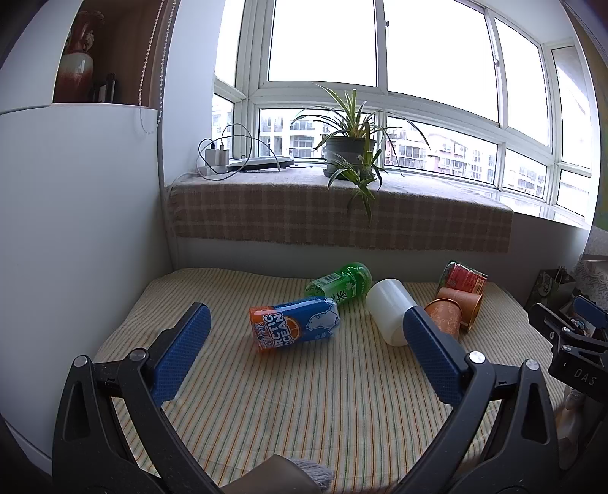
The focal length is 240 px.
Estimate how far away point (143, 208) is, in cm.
43.8
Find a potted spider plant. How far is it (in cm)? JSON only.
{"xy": [351, 125], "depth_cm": 57.9}
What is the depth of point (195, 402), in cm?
21.4
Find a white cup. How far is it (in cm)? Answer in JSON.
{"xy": [387, 301], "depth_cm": 33.7}
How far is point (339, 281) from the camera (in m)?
0.399
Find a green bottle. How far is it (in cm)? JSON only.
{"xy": [351, 282], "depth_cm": 40.7}
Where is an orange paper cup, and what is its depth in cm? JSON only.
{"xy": [444, 311], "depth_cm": 30.3}
